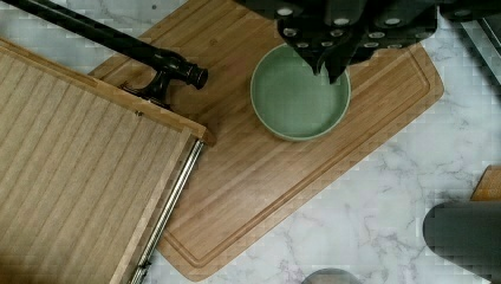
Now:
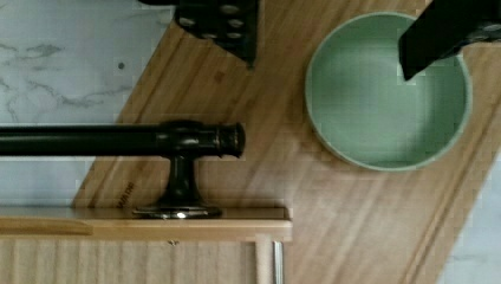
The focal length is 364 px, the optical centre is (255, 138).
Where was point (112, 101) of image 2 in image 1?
[138, 26]
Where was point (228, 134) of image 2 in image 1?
[196, 71]
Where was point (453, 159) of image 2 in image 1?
[329, 155]
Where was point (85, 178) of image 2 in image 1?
[99, 65]
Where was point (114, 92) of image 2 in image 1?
[141, 21]
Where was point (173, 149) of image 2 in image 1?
[161, 66]
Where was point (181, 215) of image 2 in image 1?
[149, 100]
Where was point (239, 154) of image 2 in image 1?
[199, 87]
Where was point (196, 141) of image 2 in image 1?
[176, 67]
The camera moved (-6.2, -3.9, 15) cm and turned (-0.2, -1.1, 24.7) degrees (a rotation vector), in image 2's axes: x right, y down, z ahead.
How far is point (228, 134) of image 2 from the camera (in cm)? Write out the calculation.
Match in image 1: (196, 71)
Lens distortion: small
Without the rotation = (196, 71) rotated by (0.2, 1.1, -24.7) degrees = (180, 99)
Parallax in x = 180 - 228 = -48 px
Pixels from centre = 180 - 255 = -75 px
Depth = (focal length · move right - pixels from centre · move ahead) / parallax = (364 · (-6.2) - (-75) · 15) / (-48) = (-2256.8 - (-1125)) / (-48) = -1131.8 / (-48) = 23.6 cm
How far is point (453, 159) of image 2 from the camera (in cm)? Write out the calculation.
Match in image 1: (329, 155)
Lens distortion: small
Without the rotation = (329, 155) rotated by (0.2, 1.1, -24.7) degrees = (336, 120)
Parallax in x = 336 - 453 = -117 px
Pixels from centre = 336 - 255 = 81 px
Depth = (focal length · move right - pixels from centre · move ahead) / parallax = (364 · (-6.2) - 81 · 15) / (-117) = (-2256.8 - 1215) / (-117) = -3471.8 / (-117) = 29.7 cm
